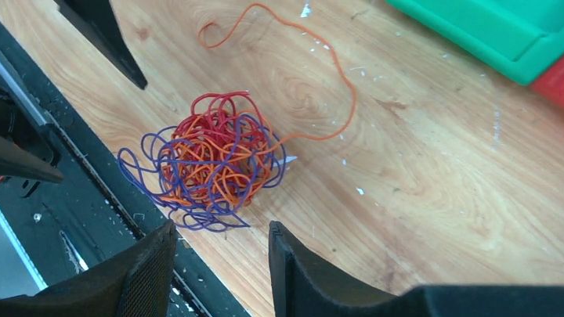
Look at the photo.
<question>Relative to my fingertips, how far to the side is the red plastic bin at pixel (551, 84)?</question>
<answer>For the red plastic bin at pixel (551, 84): 19.5 centimeters to the right.</answer>
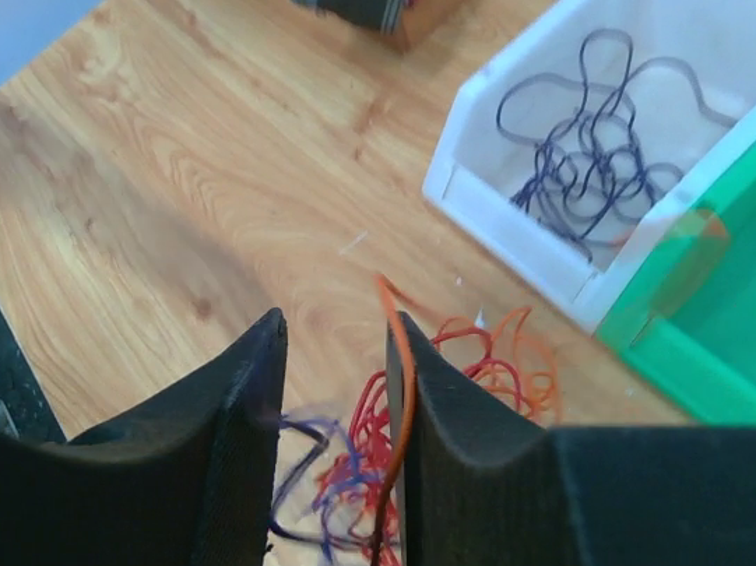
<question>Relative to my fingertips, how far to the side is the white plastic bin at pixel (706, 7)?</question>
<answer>For the white plastic bin at pixel (706, 7): 18.7 centimeters to the right.</answer>
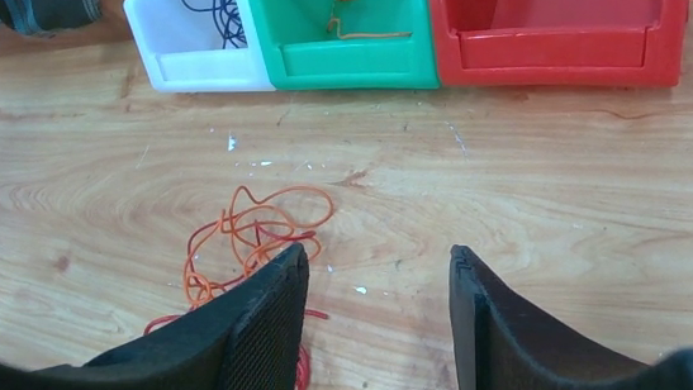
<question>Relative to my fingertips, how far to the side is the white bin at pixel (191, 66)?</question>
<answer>For the white bin at pixel (191, 66): 14.6 centimeters to the left.</answer>
